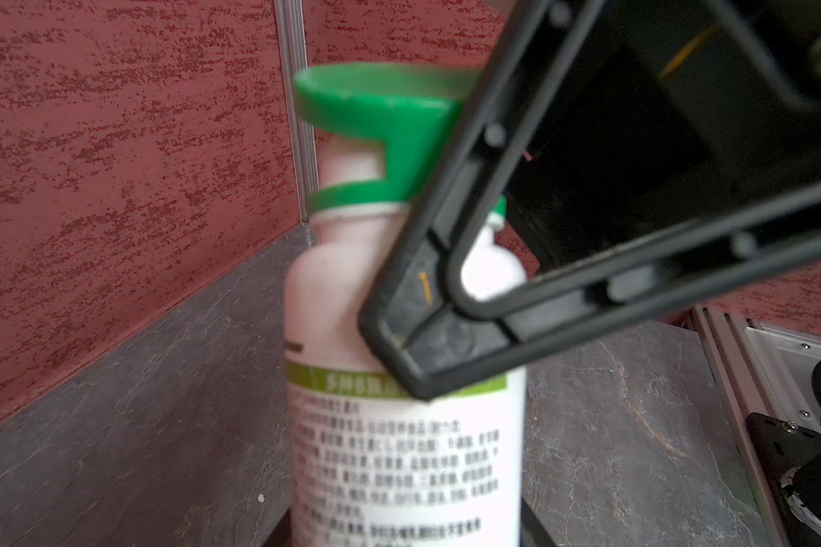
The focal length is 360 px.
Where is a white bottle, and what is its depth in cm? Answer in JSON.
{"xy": [404, 469], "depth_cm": 5.5}
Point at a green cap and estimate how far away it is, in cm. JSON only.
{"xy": [397, 105], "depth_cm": 5.2}
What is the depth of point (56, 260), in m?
0.39
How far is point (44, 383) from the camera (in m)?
0.40
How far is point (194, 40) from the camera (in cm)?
46.2
